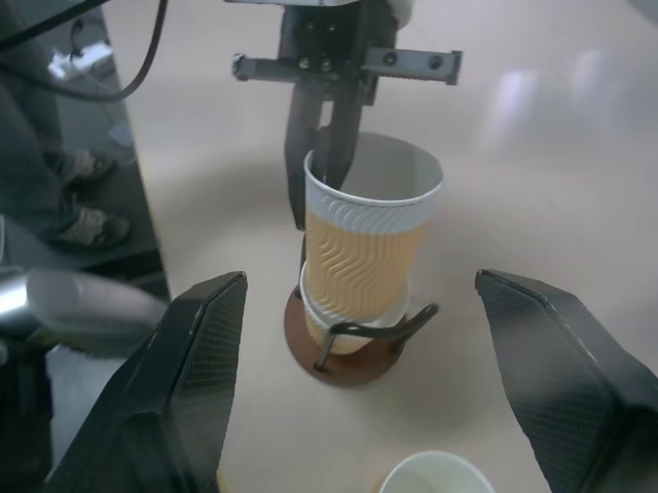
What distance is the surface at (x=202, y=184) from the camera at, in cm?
approximately 39.6 cm
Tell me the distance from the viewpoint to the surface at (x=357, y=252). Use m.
approximately 0.205 m
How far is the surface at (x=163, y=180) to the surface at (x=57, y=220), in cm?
approximately 82.9 cm
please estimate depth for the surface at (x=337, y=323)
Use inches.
approximately 10.0 in
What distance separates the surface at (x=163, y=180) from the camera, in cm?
approximately 39.5 cm
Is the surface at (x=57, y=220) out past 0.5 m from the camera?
yes
